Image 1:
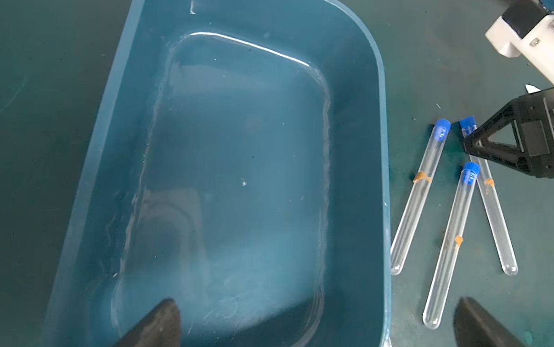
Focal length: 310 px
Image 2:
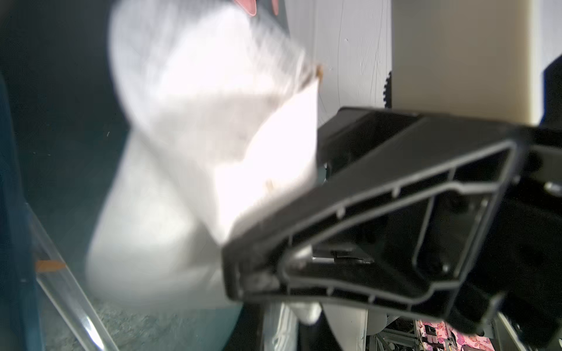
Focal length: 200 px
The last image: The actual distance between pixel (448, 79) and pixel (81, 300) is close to 25.9 centimetres.
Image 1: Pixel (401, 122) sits 29.4 centimetres from the camera.
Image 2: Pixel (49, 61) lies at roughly 15.9 centimetres from the camera.
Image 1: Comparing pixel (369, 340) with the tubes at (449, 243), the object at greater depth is the tubes at (449, 243).
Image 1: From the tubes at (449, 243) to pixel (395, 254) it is 6.7 centimetres.
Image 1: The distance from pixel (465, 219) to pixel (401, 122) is 11.1 centimetres.
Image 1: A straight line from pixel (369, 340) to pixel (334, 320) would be 3.8 centimetres long.
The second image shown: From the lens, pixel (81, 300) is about 15.1 centimetres away.
